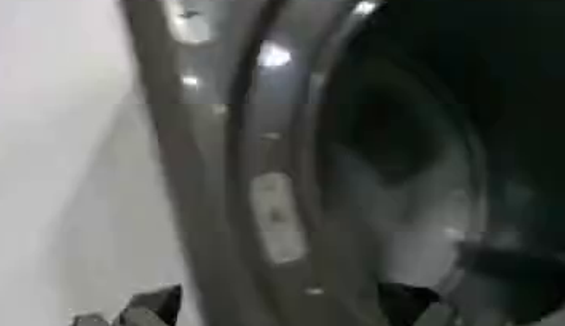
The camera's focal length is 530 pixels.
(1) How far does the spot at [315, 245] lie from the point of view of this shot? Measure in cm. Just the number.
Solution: 51.3
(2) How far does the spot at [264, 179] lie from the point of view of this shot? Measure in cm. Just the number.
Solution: 51.1
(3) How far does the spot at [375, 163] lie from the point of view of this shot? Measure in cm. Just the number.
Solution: 58.5
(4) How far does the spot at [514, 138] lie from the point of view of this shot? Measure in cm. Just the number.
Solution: 61.4
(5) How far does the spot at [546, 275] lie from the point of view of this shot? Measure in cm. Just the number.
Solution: 60.5
